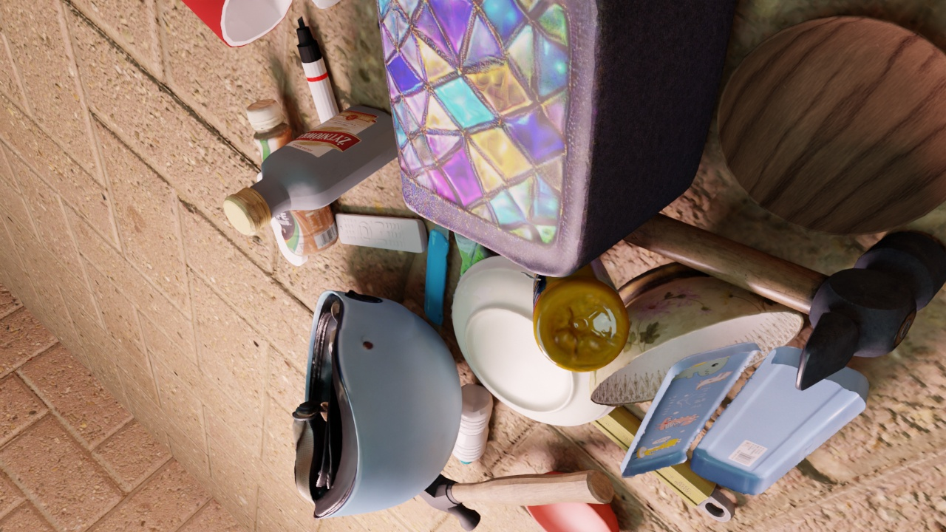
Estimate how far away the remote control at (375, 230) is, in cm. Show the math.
Edges: (337, 229), (427, 236)
Physical span across the line of sight ≈ 9.3 cm
Span in the image = √((427 - 337)² + (236 - 229)²) = 90 px
Focal length ≈ 680 px
Distance = focal length · physical span / span in the image = 680 · 9.3 / 90 = 70.3 cm
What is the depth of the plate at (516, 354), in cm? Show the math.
Edges: (474, 264), (573, 426)
Physical span across the line of sight ≈ 17.1 cm
Span in the image = √((573 - 474)² + (426 - 264)²) = 190 px
Distance = focal length · physical span / span in the image = 680 · 17.1 / 190 = 61.2 cm
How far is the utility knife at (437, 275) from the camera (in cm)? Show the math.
Edges: (440, 226), (431, 322)
Physical span across the line of sight ≈ 9.6 cm
Span in the image = √((440 - 431)² + (322 - 226)²) = 96 px
Distance = focal length · physical span / span in the image = 680 · 9.6 / 96 = 68.0 cm
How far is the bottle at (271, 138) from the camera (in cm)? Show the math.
Edges: (266, 100), (313, 254)
Physical span across the line of sight ≈ 16.9 cm
Span in the image = √((313 - 266)² + (254 - 100)²) = 161 px
Distance = focal length · physical span / span in the image = 680 · 16.9 / 161 = 71.4 cm
